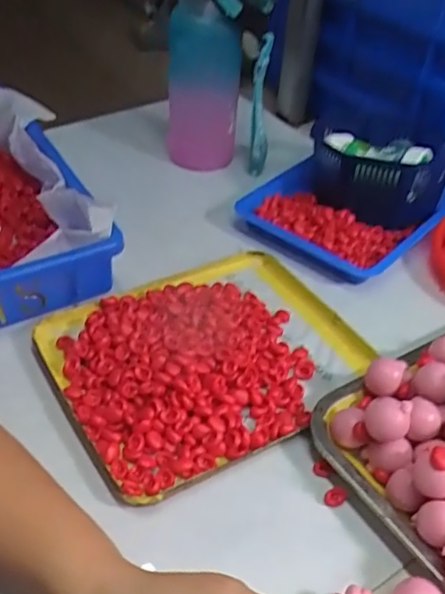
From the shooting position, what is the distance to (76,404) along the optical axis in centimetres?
44.9

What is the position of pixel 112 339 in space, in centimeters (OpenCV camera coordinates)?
(-9.1, 3.6, 48.7)

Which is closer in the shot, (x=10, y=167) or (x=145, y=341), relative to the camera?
(x=145, y=341)

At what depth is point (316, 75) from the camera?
2.912ft

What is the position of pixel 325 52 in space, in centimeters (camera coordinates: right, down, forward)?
(13.9, -32.9, 85.9)

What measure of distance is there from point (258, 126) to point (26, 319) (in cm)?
38.1

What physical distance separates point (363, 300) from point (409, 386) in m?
0.167

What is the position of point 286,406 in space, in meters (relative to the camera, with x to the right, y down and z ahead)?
(0.050, 0.086, 0.462)

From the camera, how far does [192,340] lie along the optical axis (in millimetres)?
491

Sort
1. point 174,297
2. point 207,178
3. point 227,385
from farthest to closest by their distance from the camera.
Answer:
point 207,178, point 174,297, point 227,385

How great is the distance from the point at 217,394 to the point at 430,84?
51.1cm

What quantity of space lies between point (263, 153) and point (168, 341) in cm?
37.2

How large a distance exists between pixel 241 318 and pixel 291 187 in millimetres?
250

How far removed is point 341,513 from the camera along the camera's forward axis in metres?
0.401

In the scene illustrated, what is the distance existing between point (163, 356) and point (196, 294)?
0.089 metres

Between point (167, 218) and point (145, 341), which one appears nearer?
point (145, 341)

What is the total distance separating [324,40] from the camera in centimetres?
85.7

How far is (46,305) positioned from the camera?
0.531 metres

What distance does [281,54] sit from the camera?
96.7cm

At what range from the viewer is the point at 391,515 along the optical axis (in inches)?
14.93

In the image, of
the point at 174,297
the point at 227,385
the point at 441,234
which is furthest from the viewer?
the point at 441,234

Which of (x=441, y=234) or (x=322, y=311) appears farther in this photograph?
(x=441, y=234)

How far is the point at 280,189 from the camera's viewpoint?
0.714 meters
